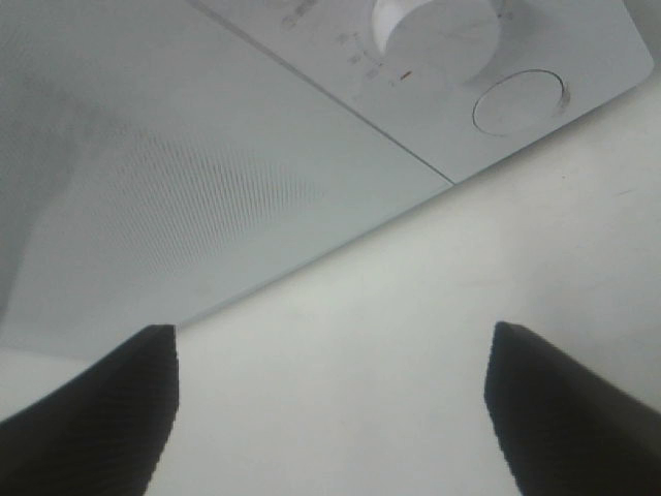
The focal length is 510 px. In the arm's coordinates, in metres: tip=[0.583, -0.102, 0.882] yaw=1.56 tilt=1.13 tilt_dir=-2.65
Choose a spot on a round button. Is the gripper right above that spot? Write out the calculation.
Round button: at (516, 100)
Where the gripper would land: (560, 435)
Error right in the image ≈ 0.036 m (measured in the arm's xy plane; from this camera angle, the point appears left of the landing spot)
Error up in the image ≈ 0.106 m
Image right, in the arm's axes = (cos(yaw), sin(yaw)) = (cos(1.56), sin(1.56)) = (0.011, 1.000)
Image up, in the arm's axes = (-sin(yaw), cos(yaw)) = (-1.000, 0.011)
Move = error right × image right + error up × image up = 0.036 × (0.011, 1.000) + 0.106 × (-1.000, 0.011) = (-0.106, 0.037) m
Target = tip + move = (0.583, -0.102) + (-0.106, 0.037) = (0.477, -0.065) m
Distance to move = √((-0.106)² + 0.037²) = 0.112 m
Lined up (within 0.02 m)? 0.112 ≥ 0.02, so no
